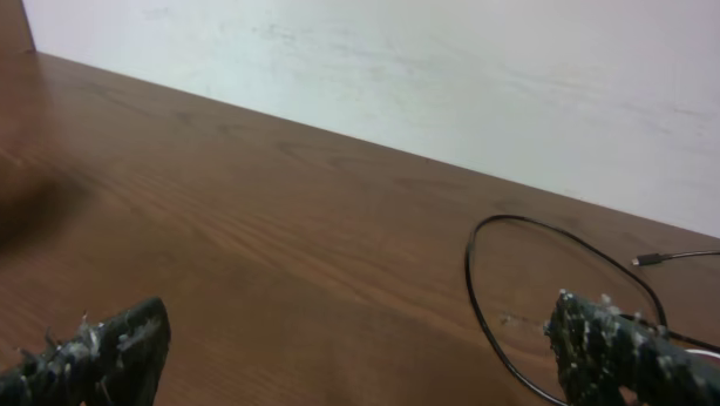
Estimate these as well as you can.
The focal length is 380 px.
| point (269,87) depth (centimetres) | 65.6 |
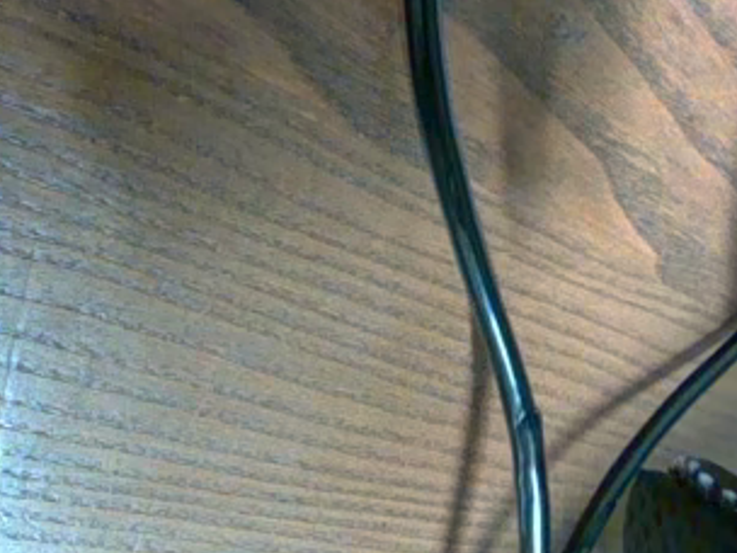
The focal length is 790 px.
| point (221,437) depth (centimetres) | 11.9 |
